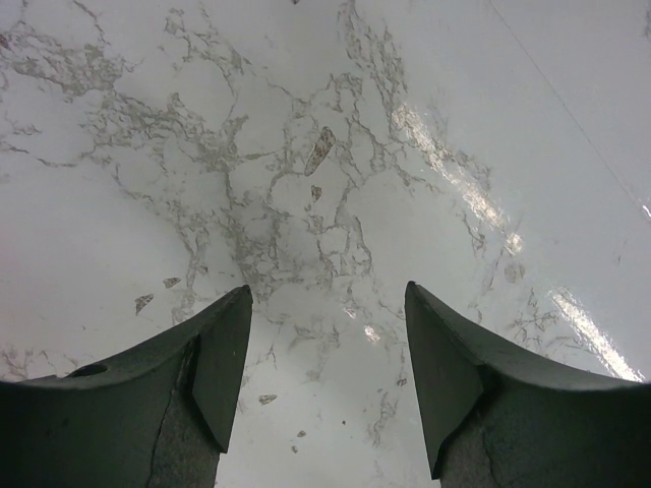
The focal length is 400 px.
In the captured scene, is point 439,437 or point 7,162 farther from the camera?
point 7,162

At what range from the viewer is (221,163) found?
0.669 ft

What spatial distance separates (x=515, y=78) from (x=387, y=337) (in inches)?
6.25

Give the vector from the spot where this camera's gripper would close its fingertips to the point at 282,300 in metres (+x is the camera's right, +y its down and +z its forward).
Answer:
(-0.026, 0.012, 0.076)

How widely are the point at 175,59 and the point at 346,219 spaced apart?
0.378 feet

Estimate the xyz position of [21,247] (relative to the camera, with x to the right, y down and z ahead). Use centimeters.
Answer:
(-16.0, 0.1, 20.3)

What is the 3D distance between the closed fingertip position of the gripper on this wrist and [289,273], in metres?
0.08

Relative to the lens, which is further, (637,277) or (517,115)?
(637,277)

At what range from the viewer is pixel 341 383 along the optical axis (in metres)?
0.24

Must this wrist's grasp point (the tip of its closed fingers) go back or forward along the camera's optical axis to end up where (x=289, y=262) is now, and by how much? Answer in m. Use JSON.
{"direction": "forward", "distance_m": 0.071}

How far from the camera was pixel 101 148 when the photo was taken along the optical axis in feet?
0.64

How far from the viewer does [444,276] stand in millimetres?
232

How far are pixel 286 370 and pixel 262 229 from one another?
3.40 inches

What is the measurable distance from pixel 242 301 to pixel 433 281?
0.13m

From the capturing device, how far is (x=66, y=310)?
0.702 ft

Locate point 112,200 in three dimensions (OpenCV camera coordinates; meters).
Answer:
(-0.112, -0.023, 0.203)

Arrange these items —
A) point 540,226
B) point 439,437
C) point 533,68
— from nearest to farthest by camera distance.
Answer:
point 439,437, point 533,68, point 540,226

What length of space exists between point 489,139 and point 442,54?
0.168ft

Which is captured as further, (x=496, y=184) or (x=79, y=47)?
(x=496, y=184)

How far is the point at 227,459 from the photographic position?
0.25 meters

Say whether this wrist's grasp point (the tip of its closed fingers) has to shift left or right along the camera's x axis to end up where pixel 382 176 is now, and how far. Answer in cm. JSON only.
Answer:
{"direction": "right", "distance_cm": 2.9}

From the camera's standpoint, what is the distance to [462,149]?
215 millimetres

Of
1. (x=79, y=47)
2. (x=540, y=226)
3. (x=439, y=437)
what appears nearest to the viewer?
(x=439, y=437)

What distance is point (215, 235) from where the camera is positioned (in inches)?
8.36

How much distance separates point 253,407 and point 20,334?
0.440ft

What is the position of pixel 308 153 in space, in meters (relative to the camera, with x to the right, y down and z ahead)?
(-0.012, -0.048, 0.207)

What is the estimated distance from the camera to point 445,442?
0.10 m
